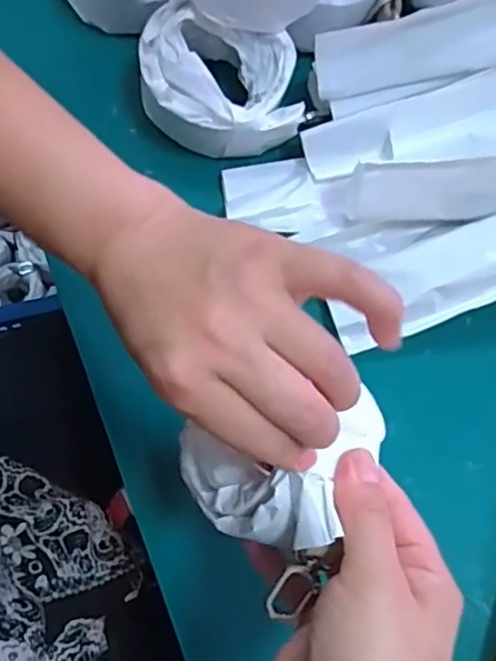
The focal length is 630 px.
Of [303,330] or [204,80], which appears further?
[204,80]

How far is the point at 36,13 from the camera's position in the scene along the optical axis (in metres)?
0.46

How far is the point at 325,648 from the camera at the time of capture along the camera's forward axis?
0.749ft

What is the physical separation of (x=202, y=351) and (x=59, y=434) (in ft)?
1.27

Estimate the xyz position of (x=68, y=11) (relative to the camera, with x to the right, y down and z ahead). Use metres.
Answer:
(-0.134, -0.233, 0.451)

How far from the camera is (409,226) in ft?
1.34

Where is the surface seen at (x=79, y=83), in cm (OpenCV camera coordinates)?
(-12.3, -17.7, 44.3)

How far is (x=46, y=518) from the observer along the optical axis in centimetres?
42.3

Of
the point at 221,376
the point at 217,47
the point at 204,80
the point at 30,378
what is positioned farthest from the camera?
the point at 30,378

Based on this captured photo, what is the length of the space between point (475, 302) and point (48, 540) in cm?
31.5

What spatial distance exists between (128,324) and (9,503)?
24.7cm

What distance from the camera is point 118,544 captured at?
1.506ft

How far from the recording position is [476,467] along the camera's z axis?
404mm

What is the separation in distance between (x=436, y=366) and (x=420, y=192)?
0.355ft

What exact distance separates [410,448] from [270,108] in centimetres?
22.5

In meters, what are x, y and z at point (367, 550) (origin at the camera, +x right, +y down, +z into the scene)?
(0.042, 0.081, 0.239)

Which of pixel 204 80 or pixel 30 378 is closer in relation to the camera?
pixel 204 80

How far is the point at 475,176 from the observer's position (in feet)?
1.25

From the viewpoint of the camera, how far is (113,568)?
44.2 centimetres

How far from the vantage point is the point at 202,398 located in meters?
0.22

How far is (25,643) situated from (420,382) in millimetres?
272

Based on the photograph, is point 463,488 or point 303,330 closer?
point 303,330

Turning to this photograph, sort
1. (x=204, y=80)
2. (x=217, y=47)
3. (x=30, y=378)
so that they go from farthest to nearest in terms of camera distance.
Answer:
(x=30, y=378) > (x=217, y=47) > (x=204, y=80)
